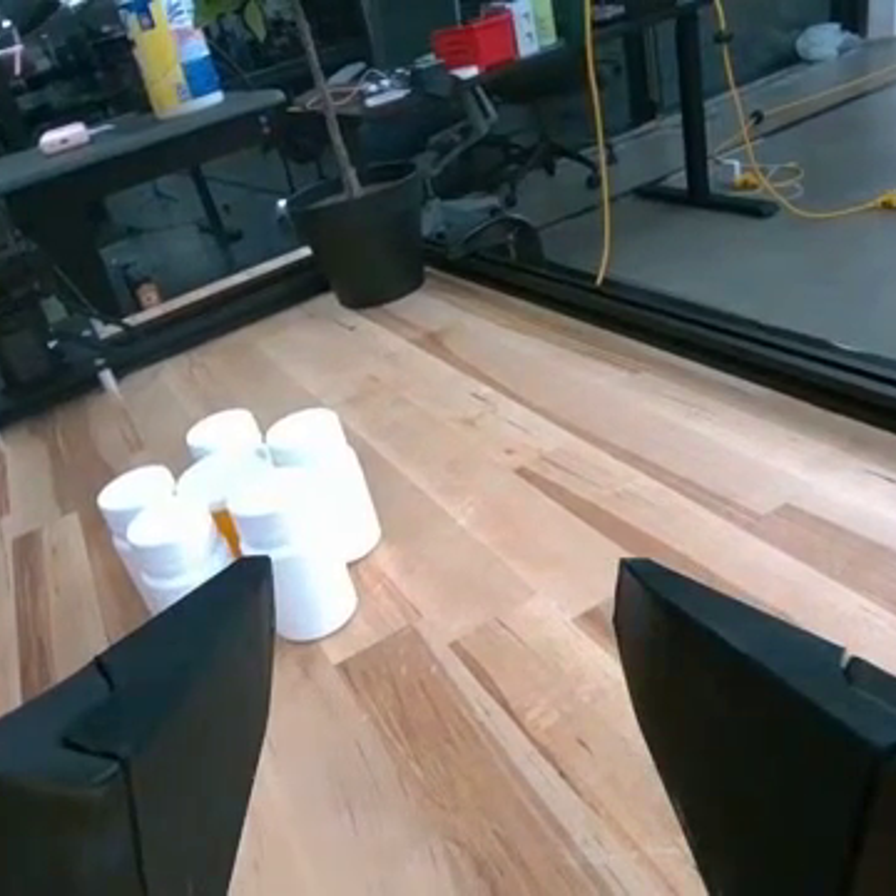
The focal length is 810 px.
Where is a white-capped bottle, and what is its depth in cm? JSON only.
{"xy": [275, 501], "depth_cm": 33.3}
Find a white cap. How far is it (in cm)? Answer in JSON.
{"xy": [143, 486], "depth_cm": 37.6}
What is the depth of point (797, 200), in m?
2.921
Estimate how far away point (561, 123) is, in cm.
363.5
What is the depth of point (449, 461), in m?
0.460
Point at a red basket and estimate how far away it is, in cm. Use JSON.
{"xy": [469, 46], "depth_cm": 249.1}
